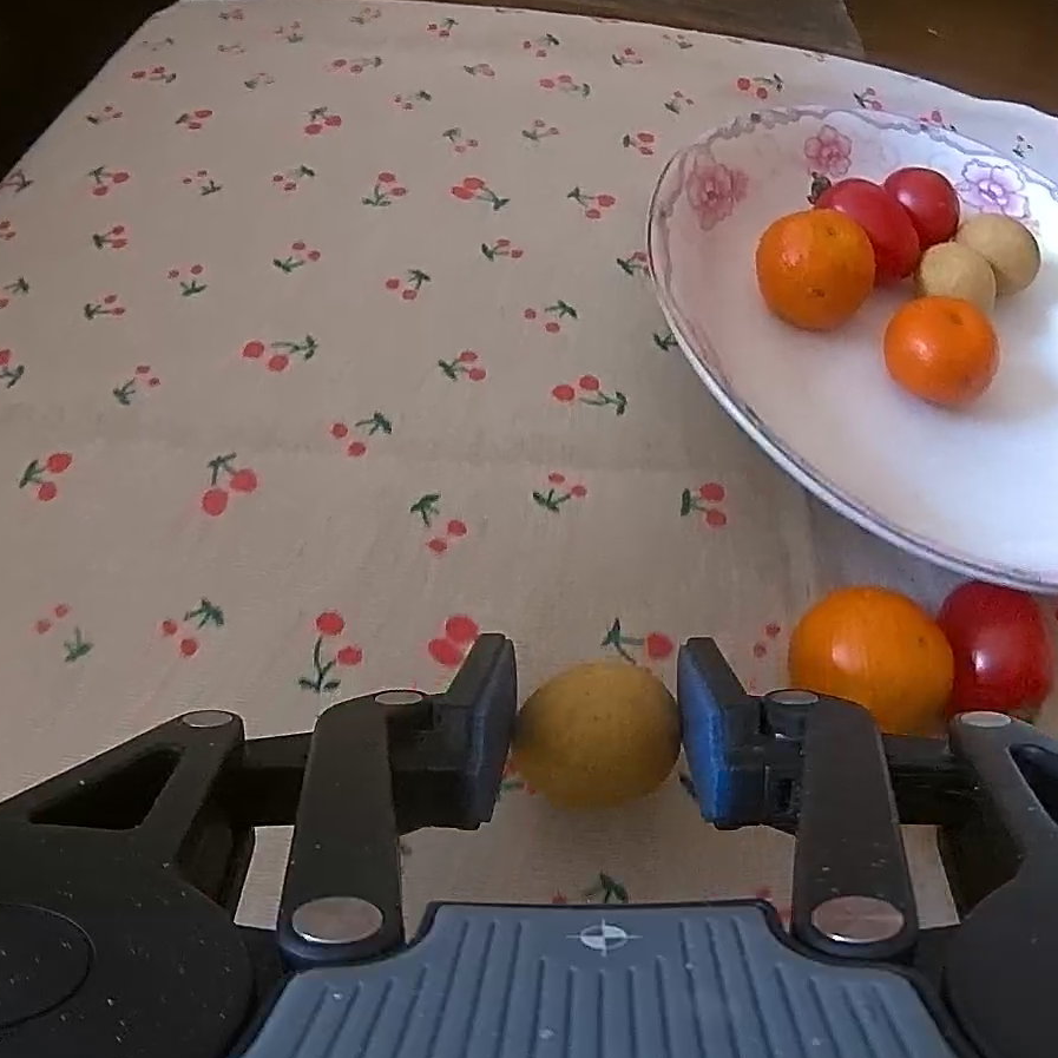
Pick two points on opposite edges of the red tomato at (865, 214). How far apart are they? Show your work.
Real span ≈ 3.6 cm
Endpoints: (838, 180), (911, 272)
Span in pixels = √((911 - 838)² + (272 - 180)²) = 117 px
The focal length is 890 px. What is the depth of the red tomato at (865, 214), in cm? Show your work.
Distance = focal length × real span / span in pixels = 890 × 3.6 / 117 = 27.4 cm
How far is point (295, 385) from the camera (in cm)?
21.4
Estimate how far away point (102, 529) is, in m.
0.179
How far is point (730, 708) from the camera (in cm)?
11.4
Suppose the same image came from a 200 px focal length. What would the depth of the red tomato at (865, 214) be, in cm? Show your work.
Distance = focal length × real span / span in pixels = 200 × 3.6 / 117 = 6.2 cm
